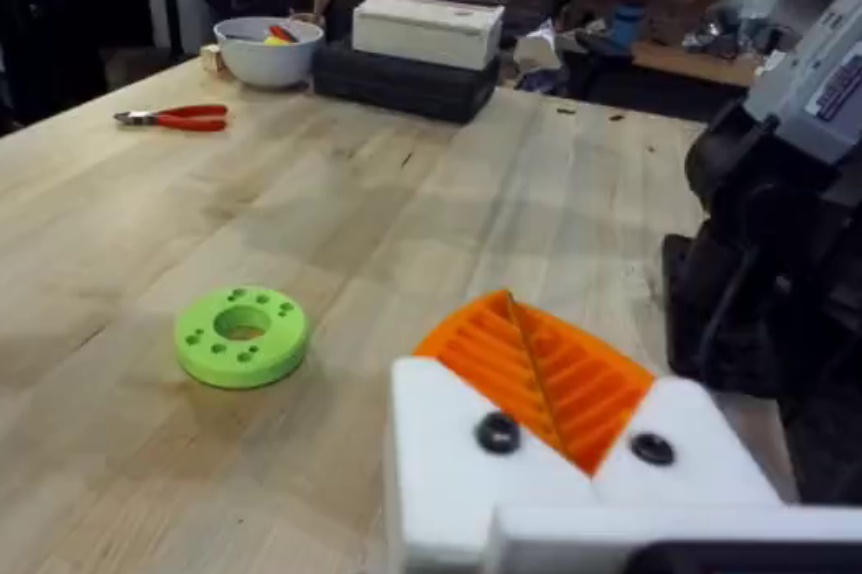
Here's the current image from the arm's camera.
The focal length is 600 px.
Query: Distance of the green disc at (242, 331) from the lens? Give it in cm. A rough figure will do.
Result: 42 cm.
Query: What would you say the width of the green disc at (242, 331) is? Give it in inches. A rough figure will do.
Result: 3 in.
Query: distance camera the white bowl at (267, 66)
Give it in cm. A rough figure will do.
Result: 81 cm.
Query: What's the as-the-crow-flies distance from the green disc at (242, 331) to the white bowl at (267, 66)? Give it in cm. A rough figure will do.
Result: 51 cm.
